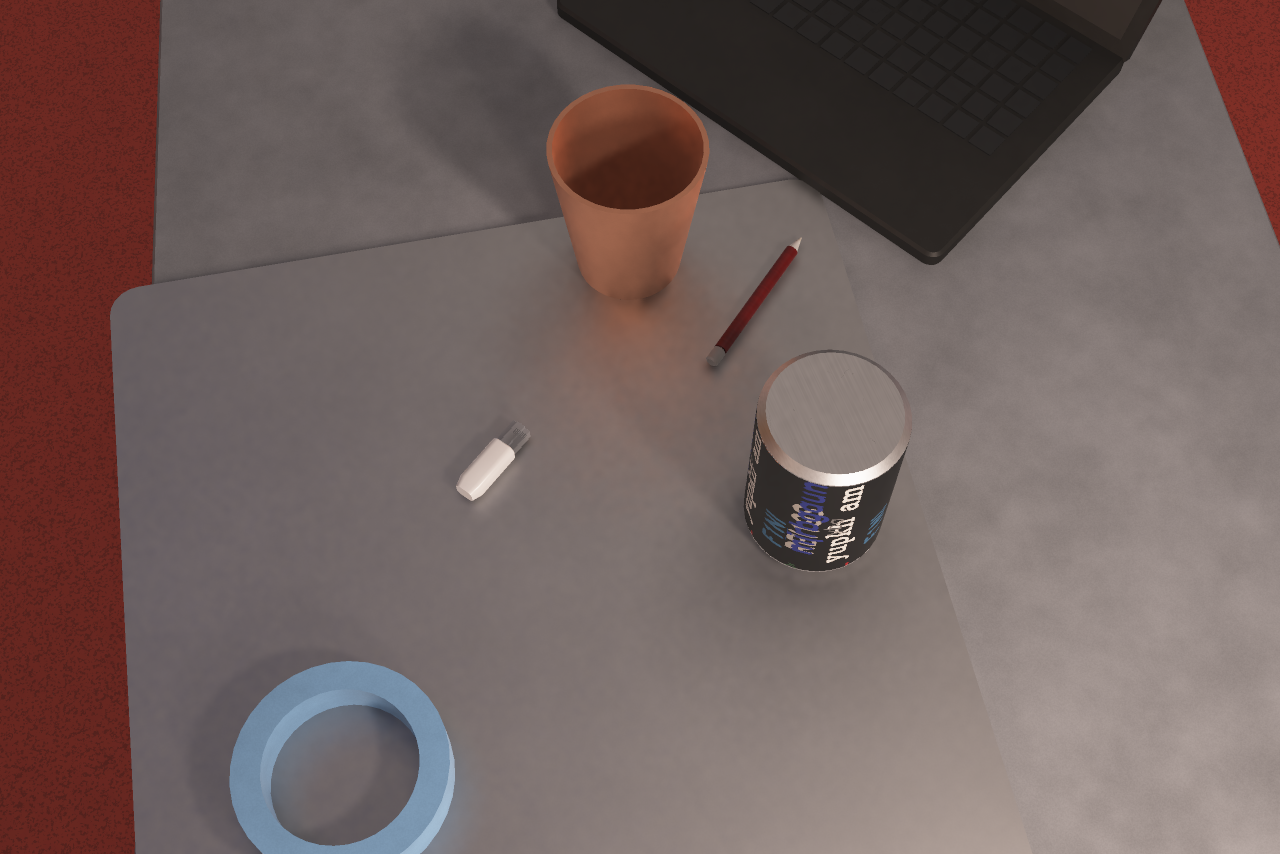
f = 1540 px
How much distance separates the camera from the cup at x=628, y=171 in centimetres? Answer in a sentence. That's 88.6cm.
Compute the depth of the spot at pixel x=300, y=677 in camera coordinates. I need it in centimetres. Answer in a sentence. Its depth is about 75.8cm.
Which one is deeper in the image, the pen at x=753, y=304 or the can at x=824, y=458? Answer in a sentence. The farther one is the pen.
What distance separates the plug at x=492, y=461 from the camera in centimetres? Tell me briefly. Estimated at 82.8cm.
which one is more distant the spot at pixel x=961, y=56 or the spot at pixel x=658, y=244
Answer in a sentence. The more distant is the spot at pixel x=961, y=56.
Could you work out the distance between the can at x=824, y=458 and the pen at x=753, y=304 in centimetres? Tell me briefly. About 18.4cm.
